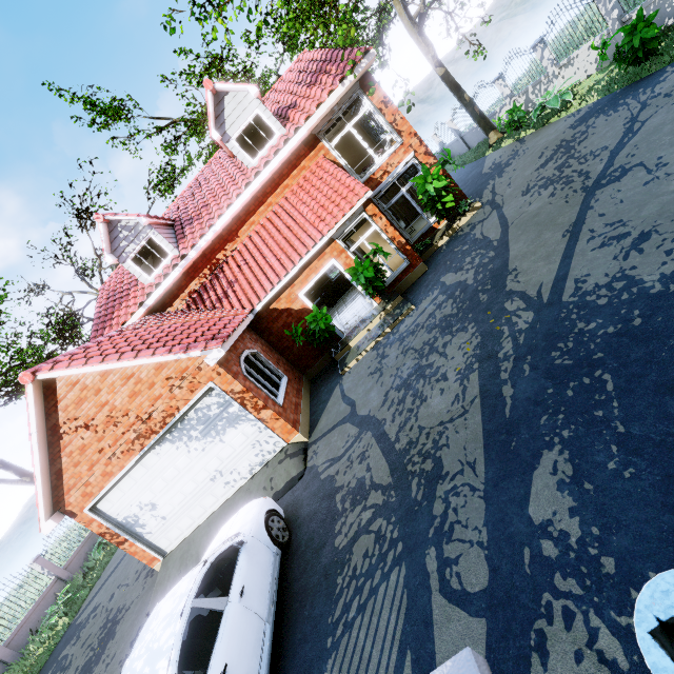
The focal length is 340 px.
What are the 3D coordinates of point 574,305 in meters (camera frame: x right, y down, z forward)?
(3.61, -0.47, 5.13)

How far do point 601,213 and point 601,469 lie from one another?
5.34m

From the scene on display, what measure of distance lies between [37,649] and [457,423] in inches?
746

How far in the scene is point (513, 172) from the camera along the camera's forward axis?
12469 millimetres

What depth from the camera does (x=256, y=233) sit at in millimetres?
12734

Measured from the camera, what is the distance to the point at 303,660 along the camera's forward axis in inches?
165

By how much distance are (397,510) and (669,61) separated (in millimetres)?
13670

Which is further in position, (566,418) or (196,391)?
(196,391)

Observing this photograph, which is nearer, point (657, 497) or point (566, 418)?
point (657, 497)

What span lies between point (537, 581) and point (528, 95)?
21.3 meters

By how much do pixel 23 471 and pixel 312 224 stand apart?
1971 cm

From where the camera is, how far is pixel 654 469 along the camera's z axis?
2.96m

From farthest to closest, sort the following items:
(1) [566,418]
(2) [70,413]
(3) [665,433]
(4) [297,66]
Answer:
1. (4) [297,66]
2. (2) [70,413]
3. (1) [566,418]
4. (3) [665,433]

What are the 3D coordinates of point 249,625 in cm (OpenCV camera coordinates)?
(-116, 380, 444)

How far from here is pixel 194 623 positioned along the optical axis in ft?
14.4

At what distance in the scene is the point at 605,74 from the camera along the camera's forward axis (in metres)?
12.5

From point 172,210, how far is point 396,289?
1253 centimetres

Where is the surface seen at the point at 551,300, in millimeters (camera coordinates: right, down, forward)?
(3575, -606, 5621)

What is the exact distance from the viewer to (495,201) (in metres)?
11.6

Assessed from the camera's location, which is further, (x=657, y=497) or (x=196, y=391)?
(x=196, y=391)

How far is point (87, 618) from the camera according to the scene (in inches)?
471

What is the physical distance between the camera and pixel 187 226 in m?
13.5

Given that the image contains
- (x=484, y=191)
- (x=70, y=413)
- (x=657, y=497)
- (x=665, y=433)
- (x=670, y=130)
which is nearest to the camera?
(x=657, y=497)
